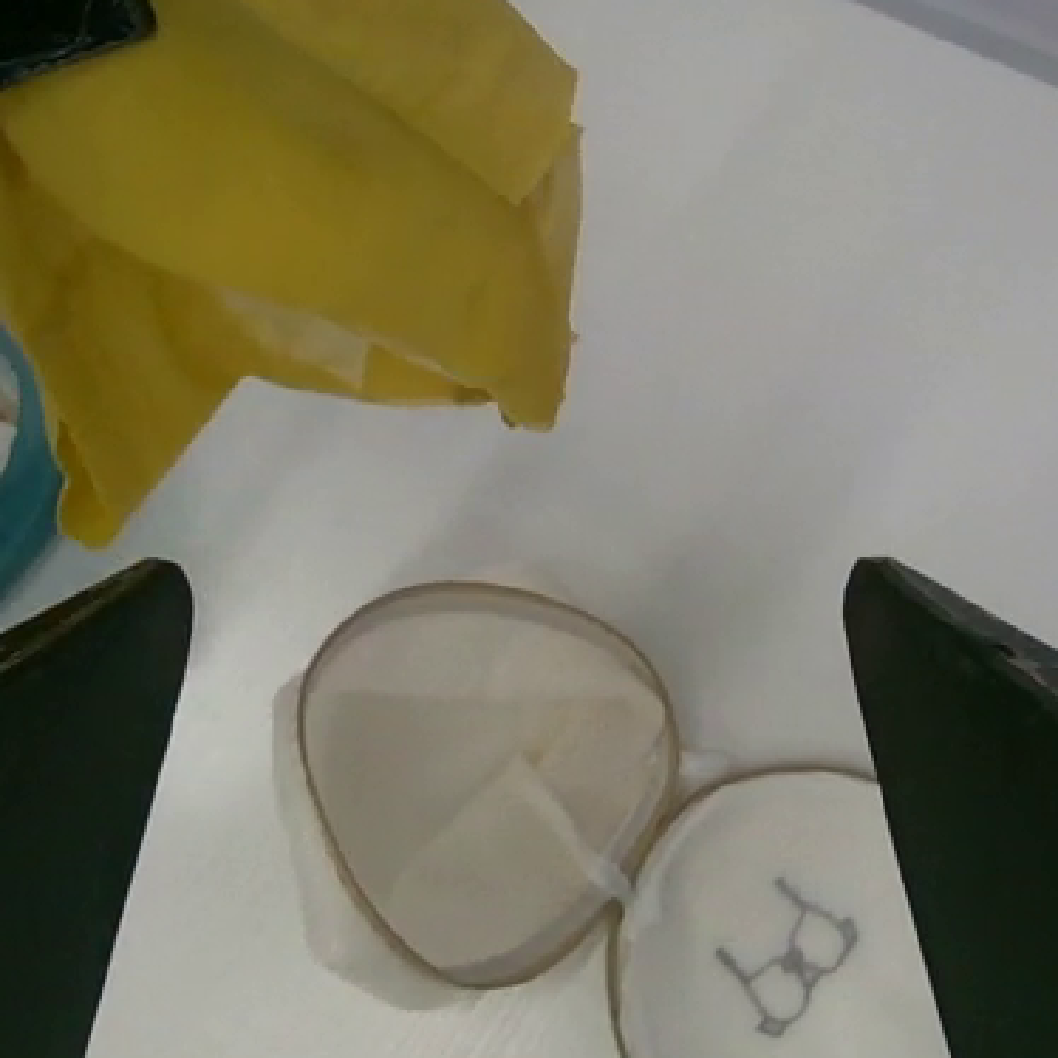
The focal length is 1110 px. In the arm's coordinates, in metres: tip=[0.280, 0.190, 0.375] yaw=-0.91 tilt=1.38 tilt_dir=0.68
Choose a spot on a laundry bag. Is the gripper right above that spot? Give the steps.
Laundry bag: pixel (473, 804)
Going straight down, the gripper lands at: (630, 887)
Offset right in the picture ≈ -0.064 m
Offset up in the picture ≈ 0.032 m
Picture right, in the arm's axes = (cos(yaw), sin(yaw)) = (cos(-0.91), sin(-0.91)) = (0.614, -0.790)
Picture up, in the arm's axes = (-sin(yaw), cos(yaw)) = (0.790, 0.614)
Move = offset right · picture right + offset up · picture up = -0.064 · (0.614, -0.790) + 0.032 · (0.790, 0.614) = (-0.014, 0.070) m
Target = tip + move = (0.280, 0.190) + (-0.014, 0.070) = (0.266, 0.260) m
Distance to move = √((-0.014)² + 0.070²) = 0.071 m
Lined up (within 0.02 m)? 0.071 ≥ 0.02, so no
